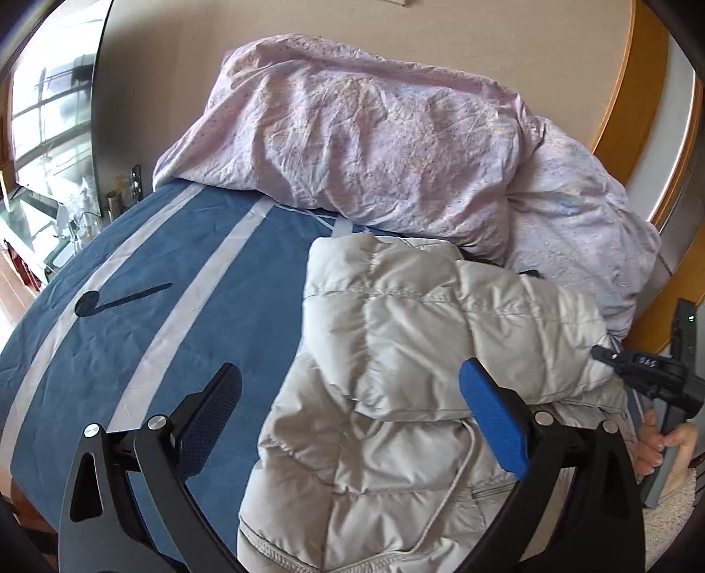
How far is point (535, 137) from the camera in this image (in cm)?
36.5

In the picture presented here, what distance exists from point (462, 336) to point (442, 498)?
131 mm

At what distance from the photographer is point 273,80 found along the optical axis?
336mm

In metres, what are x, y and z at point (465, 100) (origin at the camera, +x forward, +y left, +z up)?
(0.346, -0.191, 0.309)

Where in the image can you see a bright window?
(44, 110)

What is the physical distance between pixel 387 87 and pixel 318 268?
0.333 metres

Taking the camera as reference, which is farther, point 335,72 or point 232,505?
point 335,72

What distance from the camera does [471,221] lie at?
0.387 m

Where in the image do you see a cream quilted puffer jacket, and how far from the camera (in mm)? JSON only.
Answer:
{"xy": [418, 330], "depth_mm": 210}

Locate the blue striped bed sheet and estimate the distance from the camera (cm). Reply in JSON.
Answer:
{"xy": [153, 286], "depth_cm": 23.2}

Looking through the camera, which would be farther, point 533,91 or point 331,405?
point 533,91

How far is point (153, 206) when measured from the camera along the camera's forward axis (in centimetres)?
32.0

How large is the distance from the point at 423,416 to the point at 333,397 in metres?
0.068

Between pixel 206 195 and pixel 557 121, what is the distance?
71.5 cm

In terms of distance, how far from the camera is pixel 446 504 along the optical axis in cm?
13.2

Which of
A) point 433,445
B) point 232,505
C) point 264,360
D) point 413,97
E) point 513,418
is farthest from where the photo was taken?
point 413,97

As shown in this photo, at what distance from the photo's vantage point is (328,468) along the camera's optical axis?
153 millimetres

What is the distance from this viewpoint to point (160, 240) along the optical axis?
27.9 centimetres

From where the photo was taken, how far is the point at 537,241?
416 millimetres

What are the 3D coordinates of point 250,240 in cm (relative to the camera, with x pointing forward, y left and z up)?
(33.0, 13.0, 5.8)
